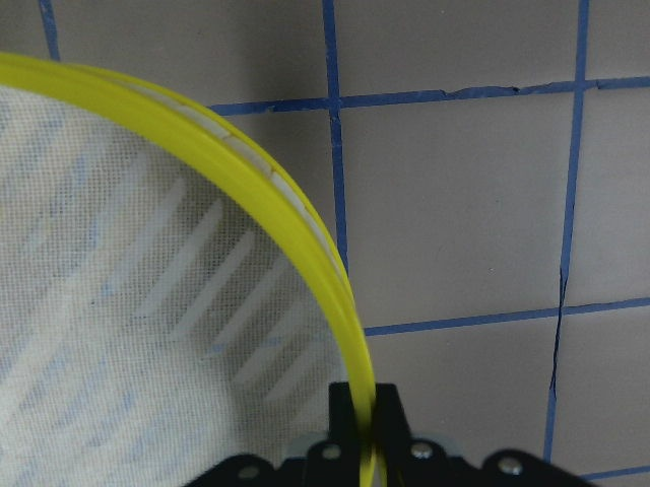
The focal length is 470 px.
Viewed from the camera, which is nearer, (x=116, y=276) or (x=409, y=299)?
(x=116, y=276)

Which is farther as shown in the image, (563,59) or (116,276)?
(563,59)

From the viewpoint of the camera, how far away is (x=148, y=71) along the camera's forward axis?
0.411m

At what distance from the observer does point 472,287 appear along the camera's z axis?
1.637 feet

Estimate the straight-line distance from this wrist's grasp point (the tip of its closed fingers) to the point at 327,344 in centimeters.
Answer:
2.8

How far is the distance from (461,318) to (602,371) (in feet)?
0.626

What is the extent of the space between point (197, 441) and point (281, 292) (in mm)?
80

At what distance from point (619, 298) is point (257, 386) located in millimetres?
480

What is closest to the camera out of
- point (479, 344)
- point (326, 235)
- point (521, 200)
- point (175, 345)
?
point (326, 235)

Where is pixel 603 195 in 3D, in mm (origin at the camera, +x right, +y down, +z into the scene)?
(283, -50, 482)

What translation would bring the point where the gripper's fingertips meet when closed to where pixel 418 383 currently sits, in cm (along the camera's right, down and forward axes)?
(9.1, 9.8, 36.7)

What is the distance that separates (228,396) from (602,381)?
516 mm

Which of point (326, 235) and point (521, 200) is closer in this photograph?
point (326, 235)

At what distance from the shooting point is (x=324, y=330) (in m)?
0.175

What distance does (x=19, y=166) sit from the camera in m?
0.164

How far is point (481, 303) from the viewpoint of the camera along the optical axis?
0.506 m

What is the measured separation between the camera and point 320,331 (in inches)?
6.90

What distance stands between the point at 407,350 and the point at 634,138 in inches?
12.37

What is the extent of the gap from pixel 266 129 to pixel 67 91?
32.7 centimetres

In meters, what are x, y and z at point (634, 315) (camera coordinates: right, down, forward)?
(0.344, 0.080, 0.527)

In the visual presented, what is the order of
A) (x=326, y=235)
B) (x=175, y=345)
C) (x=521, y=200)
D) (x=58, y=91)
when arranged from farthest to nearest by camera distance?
1. (x=521, y=200)
2. (x=175, y=345)
3. (x=326, y=235)
4. (x=58, y=91)

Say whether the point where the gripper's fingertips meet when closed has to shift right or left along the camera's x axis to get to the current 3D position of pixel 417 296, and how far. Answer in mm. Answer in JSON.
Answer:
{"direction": "right", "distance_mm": 84}

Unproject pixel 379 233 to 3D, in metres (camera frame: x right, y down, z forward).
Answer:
(0.052, -0.010, 0.473)

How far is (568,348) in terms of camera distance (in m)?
0.531

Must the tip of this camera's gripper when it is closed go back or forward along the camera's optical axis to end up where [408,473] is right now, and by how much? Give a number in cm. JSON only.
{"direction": "back", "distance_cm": 5.4}

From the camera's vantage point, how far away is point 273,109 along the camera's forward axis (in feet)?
1.411

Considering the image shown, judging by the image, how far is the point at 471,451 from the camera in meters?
0.561
